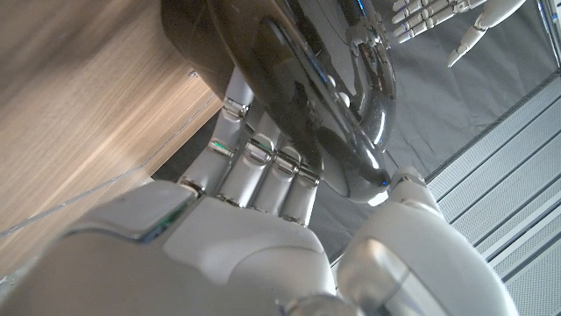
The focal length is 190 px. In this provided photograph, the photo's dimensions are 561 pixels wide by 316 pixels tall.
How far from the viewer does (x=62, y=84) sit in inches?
4.97

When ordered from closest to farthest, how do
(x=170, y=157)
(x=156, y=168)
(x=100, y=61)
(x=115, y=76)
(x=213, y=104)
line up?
(x=100, y=61), (x=115, y=76), (x=213, y=104), (x=156, y=168), (x=170, y=157)

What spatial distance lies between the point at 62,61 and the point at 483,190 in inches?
80.76

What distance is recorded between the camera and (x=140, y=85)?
0.197m

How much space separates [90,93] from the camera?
151mm

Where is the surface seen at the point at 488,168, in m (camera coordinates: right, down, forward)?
(1.543, 0.028, 1.467)

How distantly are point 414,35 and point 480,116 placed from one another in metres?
0.792

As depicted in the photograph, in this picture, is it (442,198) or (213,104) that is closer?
(213,104)

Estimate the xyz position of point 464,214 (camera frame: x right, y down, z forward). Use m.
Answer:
(1.278, 0.326, 1.381)

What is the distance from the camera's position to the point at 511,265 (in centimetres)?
107.3

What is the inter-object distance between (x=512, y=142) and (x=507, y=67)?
3.348 ft

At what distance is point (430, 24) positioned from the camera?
1.242 ft

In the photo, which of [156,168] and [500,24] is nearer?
[156,168]

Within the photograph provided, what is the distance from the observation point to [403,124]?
2.816 ft

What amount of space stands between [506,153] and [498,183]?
0.263 meters

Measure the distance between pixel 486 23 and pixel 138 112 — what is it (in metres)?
0.554

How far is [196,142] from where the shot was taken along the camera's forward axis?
2.510 ft

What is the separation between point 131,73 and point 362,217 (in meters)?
1.010

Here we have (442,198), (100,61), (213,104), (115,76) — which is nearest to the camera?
(100,61)

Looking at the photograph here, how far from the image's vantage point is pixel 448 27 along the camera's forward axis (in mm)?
780

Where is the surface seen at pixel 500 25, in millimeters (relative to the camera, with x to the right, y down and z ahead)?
(891, -530, 800)

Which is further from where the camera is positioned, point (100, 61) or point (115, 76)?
point (115, 76)

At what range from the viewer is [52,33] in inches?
3.86
